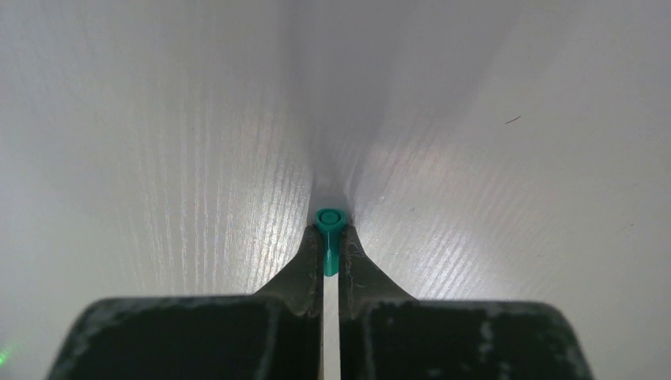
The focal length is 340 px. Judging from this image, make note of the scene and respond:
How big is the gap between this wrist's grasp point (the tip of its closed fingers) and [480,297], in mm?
95

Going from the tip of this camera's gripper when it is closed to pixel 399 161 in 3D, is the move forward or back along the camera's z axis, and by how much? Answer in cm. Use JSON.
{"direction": "back", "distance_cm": 2.2}

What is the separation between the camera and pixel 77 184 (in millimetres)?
135

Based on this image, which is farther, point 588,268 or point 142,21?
point 588,268

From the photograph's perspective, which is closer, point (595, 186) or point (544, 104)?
point (544, 104)

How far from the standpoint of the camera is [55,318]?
19.9cm

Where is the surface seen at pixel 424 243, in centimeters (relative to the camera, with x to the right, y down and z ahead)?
(4.0, 2.4, 15.6)

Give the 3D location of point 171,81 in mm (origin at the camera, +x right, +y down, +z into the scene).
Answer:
(-53, -35, 109)

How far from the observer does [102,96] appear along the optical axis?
0.367ft

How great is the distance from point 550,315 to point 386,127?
0.303 ft

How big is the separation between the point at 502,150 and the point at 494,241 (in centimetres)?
5.0

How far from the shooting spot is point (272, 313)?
0.03m

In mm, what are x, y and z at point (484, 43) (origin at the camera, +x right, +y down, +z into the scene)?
(44, -44, 101)

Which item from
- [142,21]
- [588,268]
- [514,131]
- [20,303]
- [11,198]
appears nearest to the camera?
[142,21]

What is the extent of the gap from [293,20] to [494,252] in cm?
13.3

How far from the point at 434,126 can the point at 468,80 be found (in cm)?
1.8

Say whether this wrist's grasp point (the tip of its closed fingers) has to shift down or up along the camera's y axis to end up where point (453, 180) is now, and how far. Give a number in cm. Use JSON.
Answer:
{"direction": "up", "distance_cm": 2.2}

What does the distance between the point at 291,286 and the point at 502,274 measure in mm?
131

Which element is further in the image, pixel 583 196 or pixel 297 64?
pixel 583 196

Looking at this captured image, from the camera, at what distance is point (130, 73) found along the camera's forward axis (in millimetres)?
107

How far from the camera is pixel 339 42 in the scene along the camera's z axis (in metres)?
0.10

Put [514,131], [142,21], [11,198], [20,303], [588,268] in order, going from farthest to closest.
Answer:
[20,303]
[588,268]
[11,198]
[514,131]
[142,21]

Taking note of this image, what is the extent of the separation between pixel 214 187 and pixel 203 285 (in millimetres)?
69

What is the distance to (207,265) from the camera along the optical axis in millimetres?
167

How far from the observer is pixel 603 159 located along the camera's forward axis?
0.13 metres

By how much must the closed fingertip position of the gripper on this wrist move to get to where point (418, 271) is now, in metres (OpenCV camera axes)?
(0.042, 0.022, 0.020)

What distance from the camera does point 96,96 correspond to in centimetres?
11.1
